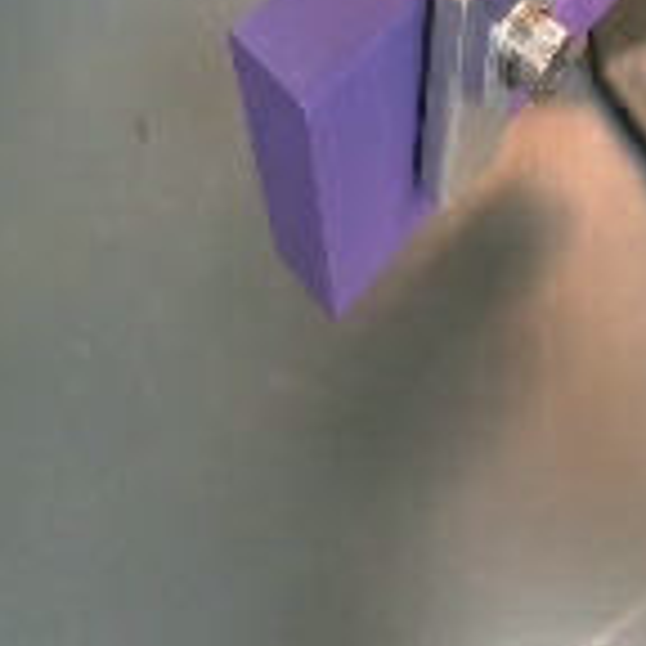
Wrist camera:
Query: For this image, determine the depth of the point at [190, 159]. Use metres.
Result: 0.214 metres
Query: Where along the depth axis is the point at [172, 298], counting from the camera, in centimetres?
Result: 19.5 centimetres
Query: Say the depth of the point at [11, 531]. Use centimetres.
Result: 17.5 centimetres
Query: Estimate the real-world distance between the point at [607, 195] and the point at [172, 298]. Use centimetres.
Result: 12.5 centimetres
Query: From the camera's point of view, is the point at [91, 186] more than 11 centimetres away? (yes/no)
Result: yes
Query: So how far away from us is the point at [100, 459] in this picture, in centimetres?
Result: 17.9 centimetres
